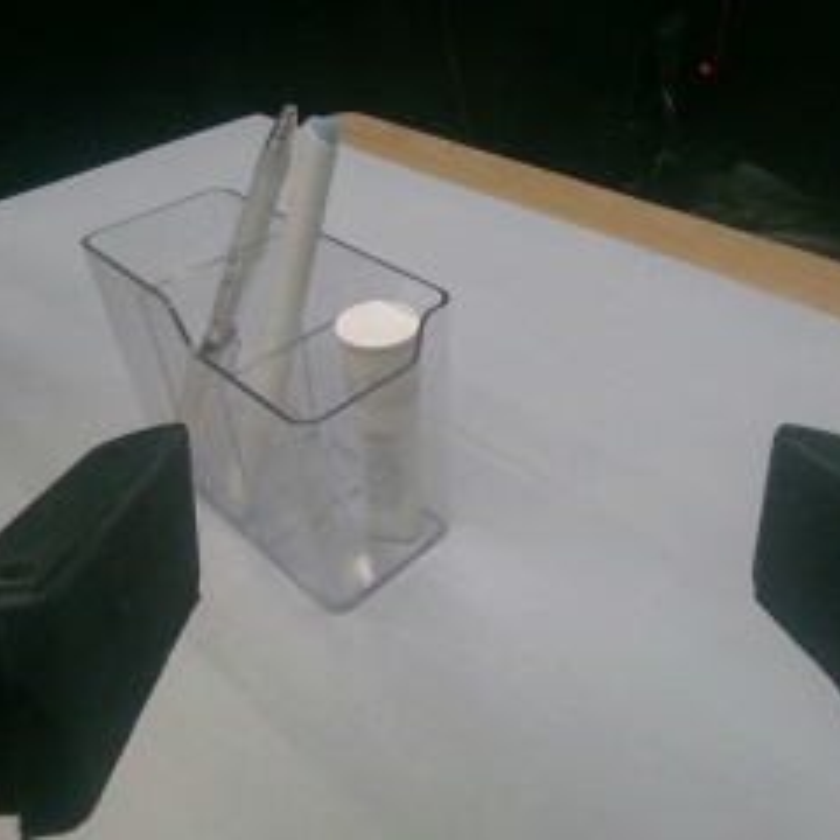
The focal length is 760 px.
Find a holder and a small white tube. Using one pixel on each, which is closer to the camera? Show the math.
Holder: at (316, 460), depth ≈ 21.4 cm
Small white tube: at (376, 327), depth ≈ 23.7 cm
Depths: 21.4 < 23.7
Answer: holder
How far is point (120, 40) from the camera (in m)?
0.97
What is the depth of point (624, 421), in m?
0.34
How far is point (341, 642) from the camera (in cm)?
25.5
